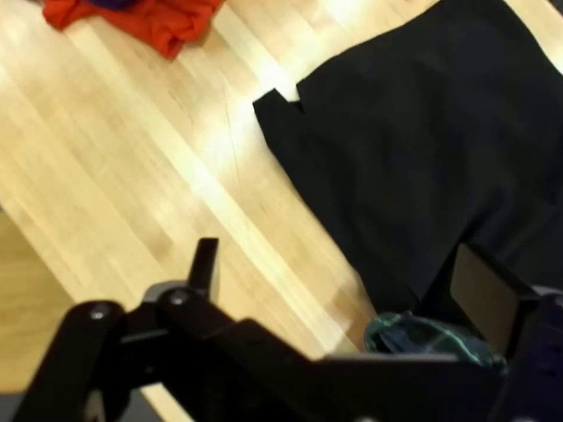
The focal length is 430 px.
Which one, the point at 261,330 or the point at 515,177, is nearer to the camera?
the point at 261,330

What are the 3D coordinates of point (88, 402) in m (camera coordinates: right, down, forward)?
(-0.035, 0.035, 0.077)

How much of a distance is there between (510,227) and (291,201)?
8.13 inches

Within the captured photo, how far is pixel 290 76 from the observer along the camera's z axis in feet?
1.521

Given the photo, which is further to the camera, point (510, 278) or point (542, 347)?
point (510, 278)

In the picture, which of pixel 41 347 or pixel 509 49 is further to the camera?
pixel 41 347

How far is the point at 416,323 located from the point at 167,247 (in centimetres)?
25.8

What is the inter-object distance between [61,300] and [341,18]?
65.2cm

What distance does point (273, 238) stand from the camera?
0.455 meters

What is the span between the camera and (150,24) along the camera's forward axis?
44.9 centimetres

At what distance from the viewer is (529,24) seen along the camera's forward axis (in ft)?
1.558

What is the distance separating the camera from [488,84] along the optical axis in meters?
0.416

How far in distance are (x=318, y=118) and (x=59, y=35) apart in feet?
0.963

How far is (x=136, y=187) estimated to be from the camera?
455mm

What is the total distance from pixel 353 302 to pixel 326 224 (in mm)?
87

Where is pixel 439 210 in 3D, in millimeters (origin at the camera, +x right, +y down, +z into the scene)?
(143, -1, 398)

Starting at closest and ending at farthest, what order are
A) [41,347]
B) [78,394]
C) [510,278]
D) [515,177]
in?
1. [78,394]
2. [510,278]
3. [515,177]
4. [41,347]

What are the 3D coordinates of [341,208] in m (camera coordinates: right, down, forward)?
(0.059, -0.003, 0.432)

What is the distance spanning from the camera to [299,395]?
0.074 meters

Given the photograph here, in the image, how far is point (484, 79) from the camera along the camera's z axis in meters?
0.419

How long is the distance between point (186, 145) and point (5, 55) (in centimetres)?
22.2

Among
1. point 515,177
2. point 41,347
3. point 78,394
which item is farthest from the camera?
point 41,347

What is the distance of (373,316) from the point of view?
0.450 metres
